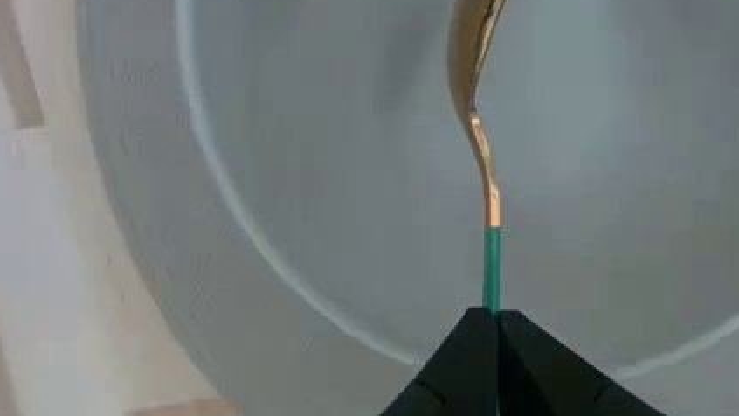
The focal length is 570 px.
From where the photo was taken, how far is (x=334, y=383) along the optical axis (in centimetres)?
19.3

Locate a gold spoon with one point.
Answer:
(477, 39)

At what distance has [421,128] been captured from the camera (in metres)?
0.176

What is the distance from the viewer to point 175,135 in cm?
18.5

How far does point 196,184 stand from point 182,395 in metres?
0.072

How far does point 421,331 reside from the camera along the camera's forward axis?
0.615 feet

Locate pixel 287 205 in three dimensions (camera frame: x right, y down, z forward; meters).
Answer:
(-0.025, -0.001, 0.185)

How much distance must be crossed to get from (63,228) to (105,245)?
0.014 meters

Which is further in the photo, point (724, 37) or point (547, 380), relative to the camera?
point (724, 37)

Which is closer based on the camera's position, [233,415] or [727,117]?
[727,117]

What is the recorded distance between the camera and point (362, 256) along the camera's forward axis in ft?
0.611

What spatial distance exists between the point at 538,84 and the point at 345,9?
0.062 m

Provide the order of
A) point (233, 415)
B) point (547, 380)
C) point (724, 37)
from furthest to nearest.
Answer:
point (233, 415) → point (724, 37) → point (547, 380)

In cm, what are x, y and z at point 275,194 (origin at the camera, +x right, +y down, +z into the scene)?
(-2.9, -0.4, 18.5)

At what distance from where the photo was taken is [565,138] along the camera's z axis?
0.173 meters

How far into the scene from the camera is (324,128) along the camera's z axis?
0.180 metres

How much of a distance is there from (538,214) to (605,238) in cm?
2.4

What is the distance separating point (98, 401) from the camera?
199mm
